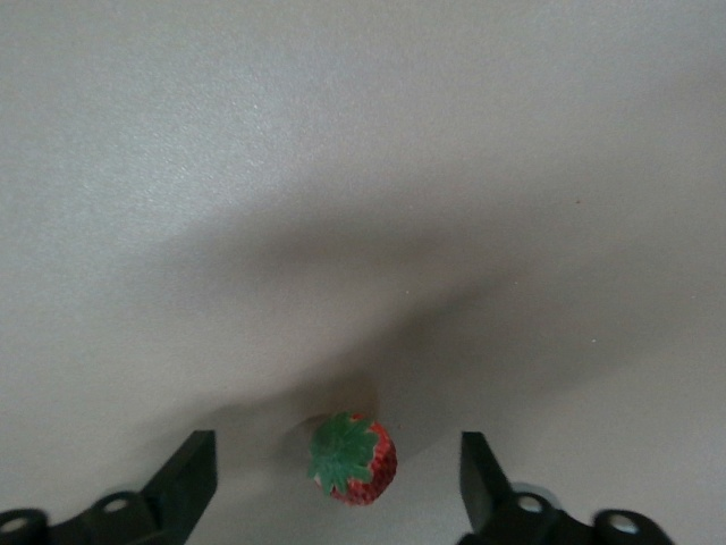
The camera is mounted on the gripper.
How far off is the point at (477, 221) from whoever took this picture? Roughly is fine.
17 cm
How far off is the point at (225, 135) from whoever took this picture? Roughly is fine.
15 cm
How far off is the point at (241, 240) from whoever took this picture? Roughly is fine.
16 cm
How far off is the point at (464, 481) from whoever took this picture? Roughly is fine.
14 cm
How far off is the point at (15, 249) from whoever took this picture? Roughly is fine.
15 cm
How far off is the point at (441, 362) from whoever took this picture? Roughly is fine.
18 cm
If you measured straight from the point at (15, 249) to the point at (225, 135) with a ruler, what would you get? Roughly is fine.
8 cm
